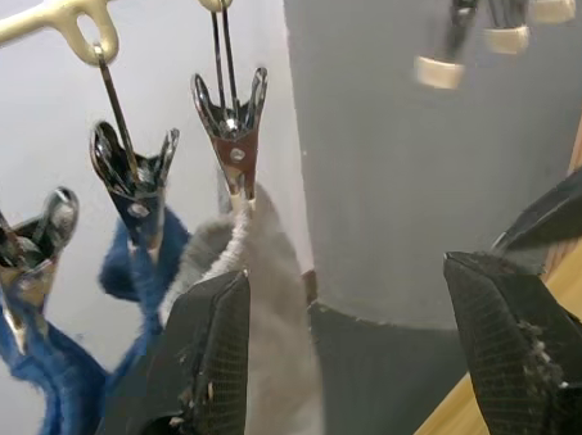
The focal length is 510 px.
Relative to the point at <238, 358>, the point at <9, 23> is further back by 4.2 inches.
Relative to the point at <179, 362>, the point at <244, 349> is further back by 0.9 inches.
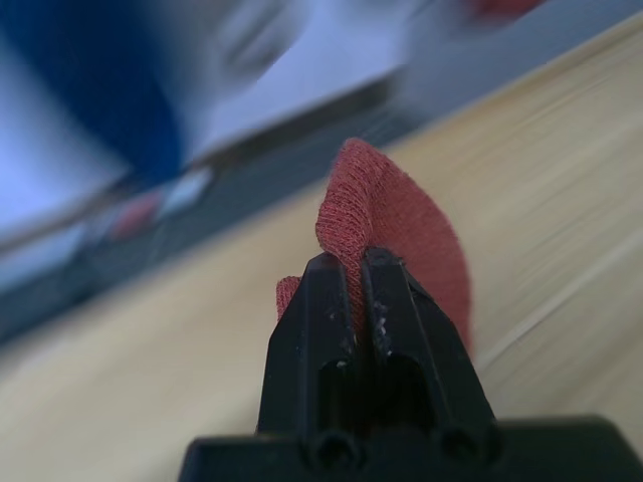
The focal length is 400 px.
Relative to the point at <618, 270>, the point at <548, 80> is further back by 3.0 inches.
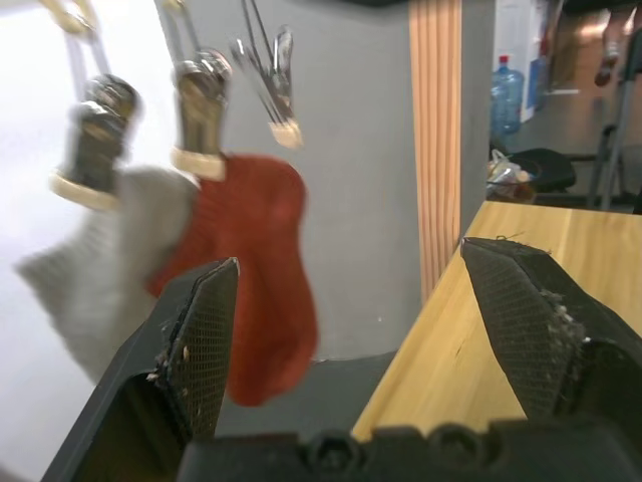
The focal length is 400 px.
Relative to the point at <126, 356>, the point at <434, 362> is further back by 9.4 inches.
